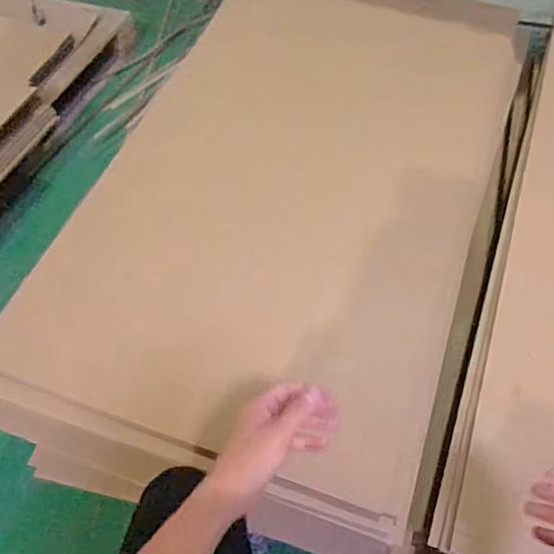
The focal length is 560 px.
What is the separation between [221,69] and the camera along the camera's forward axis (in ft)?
4.057

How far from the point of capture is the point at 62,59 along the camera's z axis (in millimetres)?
1521

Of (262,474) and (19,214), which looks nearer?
(262,474)

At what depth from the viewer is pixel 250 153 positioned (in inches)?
44.97

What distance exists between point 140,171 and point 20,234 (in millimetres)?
533

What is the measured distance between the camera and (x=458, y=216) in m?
1.014

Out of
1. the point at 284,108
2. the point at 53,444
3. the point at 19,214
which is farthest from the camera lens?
the point at 19,214

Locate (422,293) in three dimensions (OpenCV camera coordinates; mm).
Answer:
(239, 30, 916)

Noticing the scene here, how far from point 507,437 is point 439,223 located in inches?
15.79

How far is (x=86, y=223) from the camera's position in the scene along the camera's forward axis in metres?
0.984

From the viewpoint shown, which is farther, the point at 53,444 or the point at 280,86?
the point at 280,86

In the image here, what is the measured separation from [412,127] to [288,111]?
0.261 metres

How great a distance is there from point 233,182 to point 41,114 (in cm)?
59.3

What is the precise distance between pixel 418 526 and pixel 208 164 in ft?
2.460

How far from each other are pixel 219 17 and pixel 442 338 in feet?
2.903

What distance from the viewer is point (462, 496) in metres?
0.728

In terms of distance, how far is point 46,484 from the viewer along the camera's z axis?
101.9cm

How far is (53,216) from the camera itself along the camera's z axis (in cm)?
148.0

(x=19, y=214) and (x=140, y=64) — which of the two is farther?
(x=140, y=64)

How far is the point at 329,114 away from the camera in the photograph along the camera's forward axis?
1195mm

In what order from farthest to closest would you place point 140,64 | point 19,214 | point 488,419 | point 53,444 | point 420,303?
point 140,64 → point 19,214 → point 53,444 → point 420,303 → point 488,419

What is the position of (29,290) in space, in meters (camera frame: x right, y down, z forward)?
(-0.410, 0.025, 0.919)

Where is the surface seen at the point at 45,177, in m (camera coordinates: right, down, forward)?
(-0.604, -0.256, 1.460)
